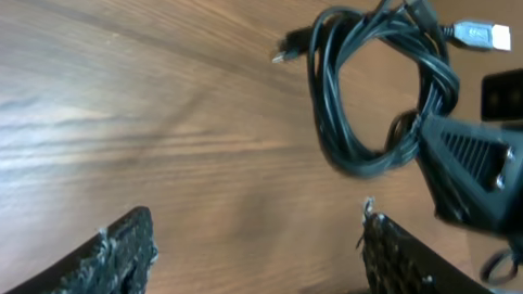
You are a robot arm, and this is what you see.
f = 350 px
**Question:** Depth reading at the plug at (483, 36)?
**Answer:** It's 8.6in away.

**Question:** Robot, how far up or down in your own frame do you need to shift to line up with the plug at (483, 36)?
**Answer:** Move 0.5in up.

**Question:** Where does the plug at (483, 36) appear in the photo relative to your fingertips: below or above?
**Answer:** The plug at (483, 36) appears above the fingertips in the photo.

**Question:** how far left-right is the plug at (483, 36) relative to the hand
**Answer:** From here, 5.4in to the right.

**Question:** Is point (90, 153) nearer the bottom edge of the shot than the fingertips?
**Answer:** No.

